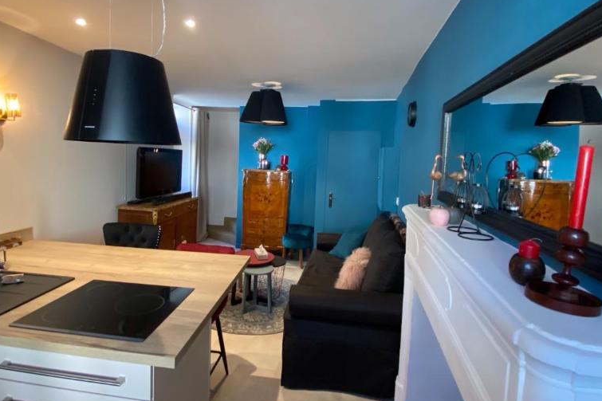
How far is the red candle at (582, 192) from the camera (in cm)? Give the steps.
Opposite edges: (587, 144), (574, 229)
True span ≈ 16.5 cm
Span in the image = √((587 − 574)² + (229 − 144)²) = 86 px
Focal length ≈ 320 px
Depth = focal length × true span ÷ span in the image = 320 × 16.5 ÷ 86 = 61.4 cm
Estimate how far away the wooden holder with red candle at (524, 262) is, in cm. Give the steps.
Opposite edges: (525, 239), (525, 285)
True span ≈ 10.1 cm
Span in the image = 285 − 239 = 46 px
Depth = focal length × true span ÷ span in the image = 320 × 10.1 ÷ 46 = 70.3 cm
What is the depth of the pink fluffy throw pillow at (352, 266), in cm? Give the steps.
Opposite edges: (360, 247), (346, 290)
True span ≈ 35.5 cm
Span in the image = √((360 − 346)² + (290 − 247)²) = 45 px
Depth = focal length × true span ÷ span in the image = 320 × 35.5 ÷ 45 = 252.4 cm
